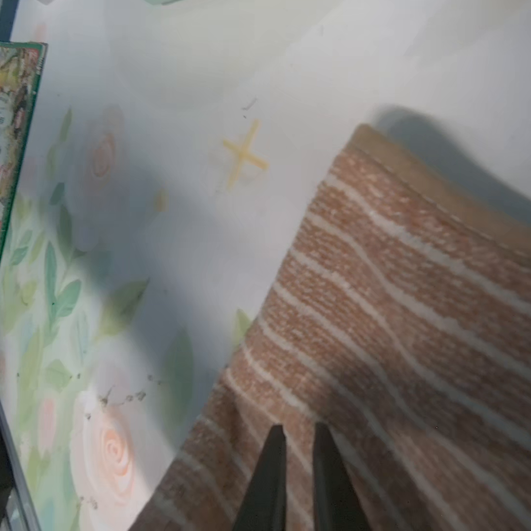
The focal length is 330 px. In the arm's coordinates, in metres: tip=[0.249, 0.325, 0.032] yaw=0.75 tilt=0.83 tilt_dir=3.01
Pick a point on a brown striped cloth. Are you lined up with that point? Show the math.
Brown striped cloth: pixel (488, 359)
Going straight down, the gripper lands at: (317, 419)
Offset right in the image ≈ 0.049 m
Offset up in the image ≈ 0.022 m
Image right, in the arm's axes = (cos(yaw), sin(yaw)) = (cos(0.75), sin(0.75)) = (0.732, 0.682)
Image up, in the arm's axes = (-sin(yaw), cos(yaw)) = (-0.682, 0.732)
Move = offset right × image right + offset up × image up = 0.049 × (0.732, 0.682) + 0.022 × (-0.682, 0.732) = (0.021, 0.050) m
New position = tip + move = (0.249, 0.325) + (0.021, 0.050) = (0.270, 0.375) m
Distance to move = √(0.021² + 0.050²) = 0.054 m
Lined up (within 0.02 m)? 0.054 ≥ 0.02, so no
